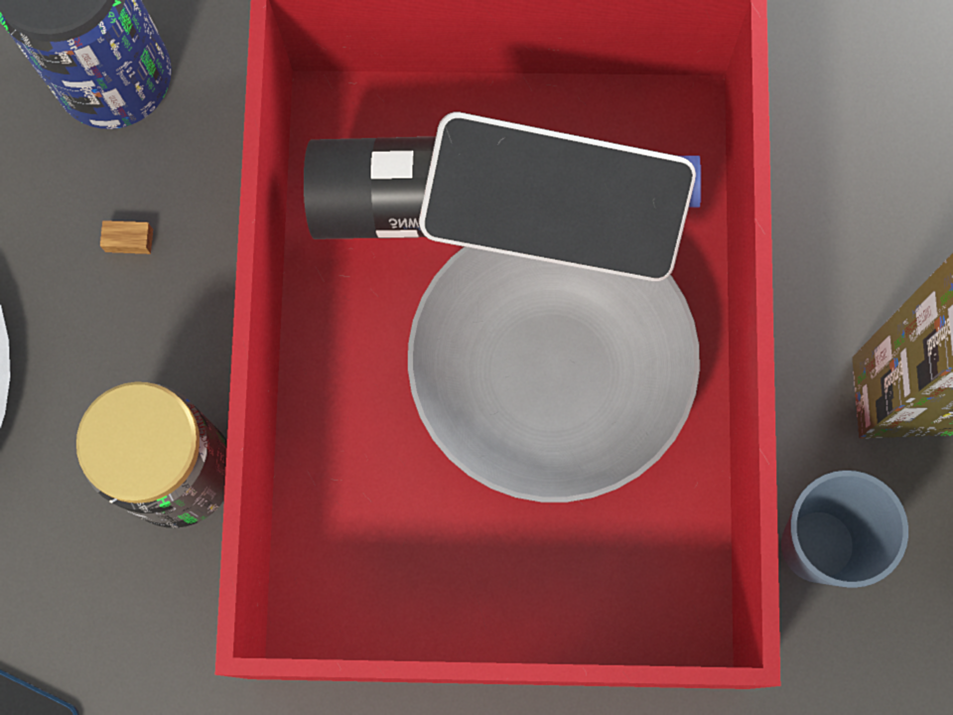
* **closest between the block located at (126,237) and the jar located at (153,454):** jar
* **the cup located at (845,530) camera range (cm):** 98.6
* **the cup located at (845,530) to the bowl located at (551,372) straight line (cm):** 20.4
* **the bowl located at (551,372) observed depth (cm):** 100.8
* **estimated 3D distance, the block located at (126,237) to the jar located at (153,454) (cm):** 19.2
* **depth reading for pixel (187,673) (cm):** 97.9
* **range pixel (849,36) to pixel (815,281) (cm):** 16.9
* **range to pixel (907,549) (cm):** 98.7
